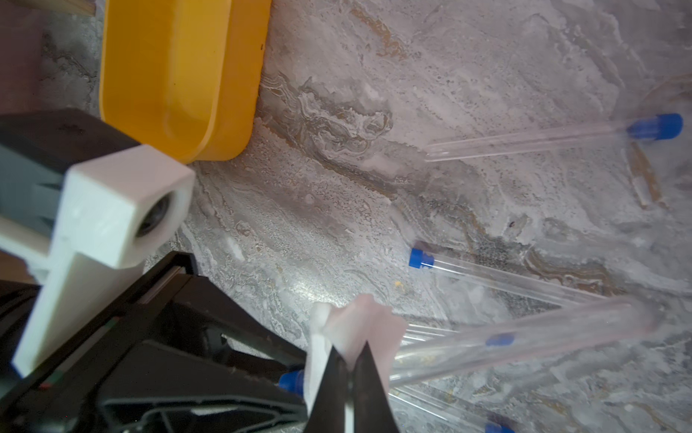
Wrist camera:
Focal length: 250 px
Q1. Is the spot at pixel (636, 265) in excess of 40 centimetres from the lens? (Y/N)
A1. N

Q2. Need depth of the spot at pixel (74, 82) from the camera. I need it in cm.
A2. 39 centimetres

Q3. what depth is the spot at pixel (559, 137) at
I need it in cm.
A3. 19 centimetres

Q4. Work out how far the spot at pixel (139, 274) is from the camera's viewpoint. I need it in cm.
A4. 13 centimetres

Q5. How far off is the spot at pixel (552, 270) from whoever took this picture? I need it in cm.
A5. 20 centimetres

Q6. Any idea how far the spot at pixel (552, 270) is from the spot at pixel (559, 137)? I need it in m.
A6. 0.10 metres

